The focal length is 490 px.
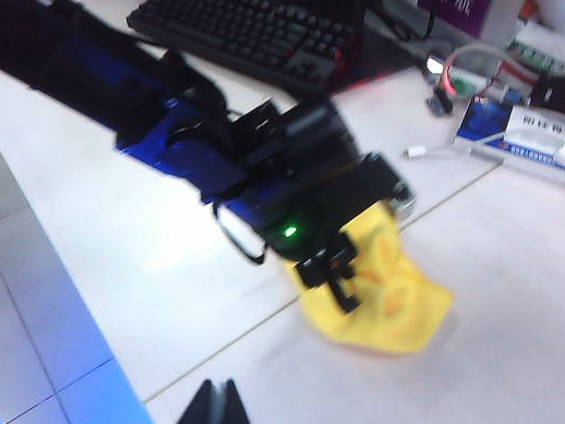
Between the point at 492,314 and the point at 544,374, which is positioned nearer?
the point at 544,374

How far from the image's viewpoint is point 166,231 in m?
0.556

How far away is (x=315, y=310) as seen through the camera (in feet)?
1.543

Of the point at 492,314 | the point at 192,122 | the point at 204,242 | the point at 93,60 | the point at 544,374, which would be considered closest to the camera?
the point at 93,60

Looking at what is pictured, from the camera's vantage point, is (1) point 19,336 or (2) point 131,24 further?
(1) point 19,336

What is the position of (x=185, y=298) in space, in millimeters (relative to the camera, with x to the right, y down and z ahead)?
(-98, 88, 505)

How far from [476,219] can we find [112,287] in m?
0.408

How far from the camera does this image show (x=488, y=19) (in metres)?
0.653

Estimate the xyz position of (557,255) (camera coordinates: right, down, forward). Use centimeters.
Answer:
(29.6, 4.7, 55.0)

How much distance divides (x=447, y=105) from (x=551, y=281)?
280 millimetres

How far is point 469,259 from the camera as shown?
1.781ft

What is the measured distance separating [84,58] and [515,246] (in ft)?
1.569

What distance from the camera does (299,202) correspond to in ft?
1.269

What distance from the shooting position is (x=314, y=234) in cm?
40.7

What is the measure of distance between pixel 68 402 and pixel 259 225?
1063 millimetres

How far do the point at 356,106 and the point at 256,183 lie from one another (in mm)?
396

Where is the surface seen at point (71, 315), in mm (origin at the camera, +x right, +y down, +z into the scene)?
(-577, 283, 1351)

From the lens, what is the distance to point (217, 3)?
78.1 cm

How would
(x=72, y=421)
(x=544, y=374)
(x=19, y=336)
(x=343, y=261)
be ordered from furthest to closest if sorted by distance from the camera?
(x=19, y=336) → (x=72, y=421) → (x=544, y=374) → (x=343, y=261)

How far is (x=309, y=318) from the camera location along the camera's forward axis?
490 mm

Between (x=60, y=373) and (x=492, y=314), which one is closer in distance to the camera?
(x=492, y=314)

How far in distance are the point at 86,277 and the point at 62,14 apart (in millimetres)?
318

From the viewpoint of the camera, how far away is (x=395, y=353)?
1.556ft
